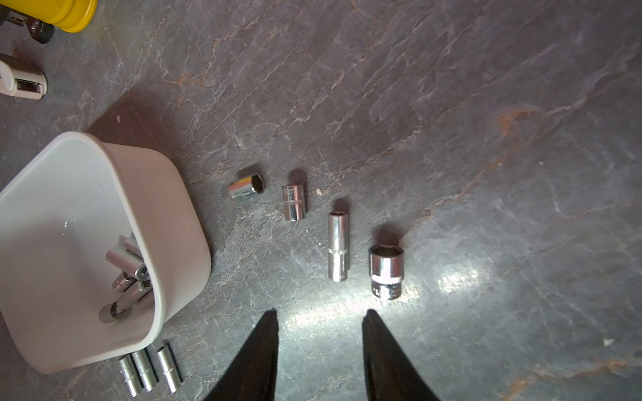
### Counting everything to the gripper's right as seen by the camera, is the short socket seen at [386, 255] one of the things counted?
Yes.

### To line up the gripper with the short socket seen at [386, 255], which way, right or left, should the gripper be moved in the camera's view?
Right.

